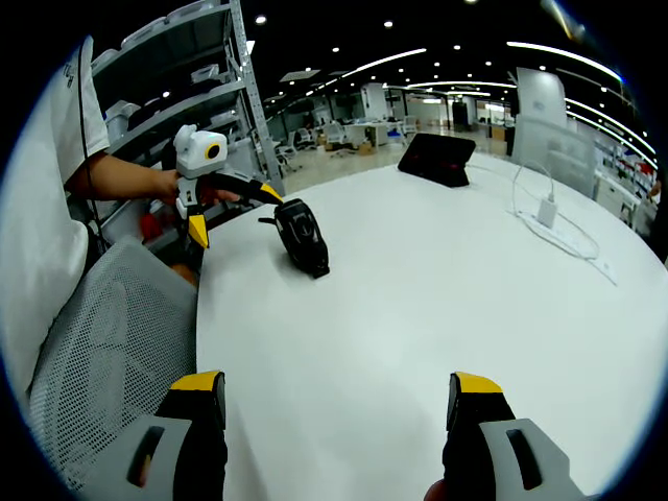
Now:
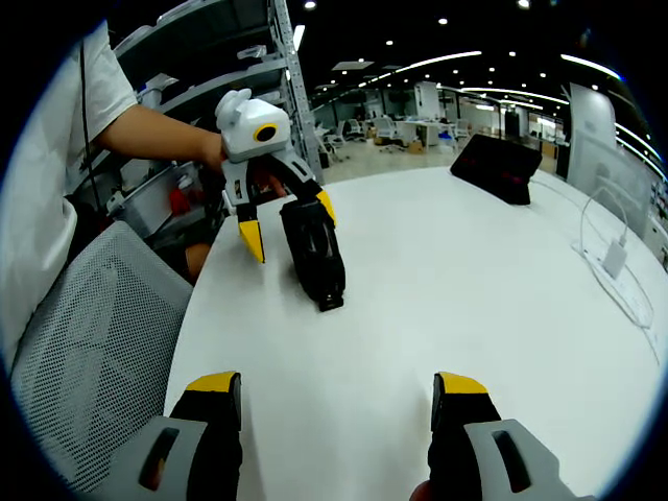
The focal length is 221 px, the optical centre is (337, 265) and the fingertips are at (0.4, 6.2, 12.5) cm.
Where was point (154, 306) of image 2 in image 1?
[166, 308]
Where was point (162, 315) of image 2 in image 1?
[175, 316]
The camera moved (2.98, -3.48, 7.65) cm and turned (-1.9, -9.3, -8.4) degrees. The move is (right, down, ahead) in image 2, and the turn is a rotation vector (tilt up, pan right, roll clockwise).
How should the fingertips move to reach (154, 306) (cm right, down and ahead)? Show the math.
Same point in image 1: (166, 308)
Lens distortion: too large to triangulate
Depth ≈ 21.6 cm
Right of the camera ≈ -24.1 cm
Down from the camera ≈ 5.4 cm
Offset = (right, down, depth) - fingertips = (-24.1, 5.4, 21.6) - (0.4, 6.2, 12.5) = (-24.5, -0.8, 9.1) cm
Between the fingers? no
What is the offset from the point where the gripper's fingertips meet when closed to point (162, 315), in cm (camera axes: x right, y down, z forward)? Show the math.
Same point in image 1: (175, 316)
Lens distortion: too large to triangulate
Depth ≈ 22.0 cm
Right of the camera ≈ -23.1 cm
Down from the camera ≈ 6.6 cm
Offset = (right, down, depth) - fingertips = (-23.1, 6.6, 22.0) - (0.4, 6.2, 12.5) = (-23.5, 0.4, 9.5) cm
Between the fingers? no
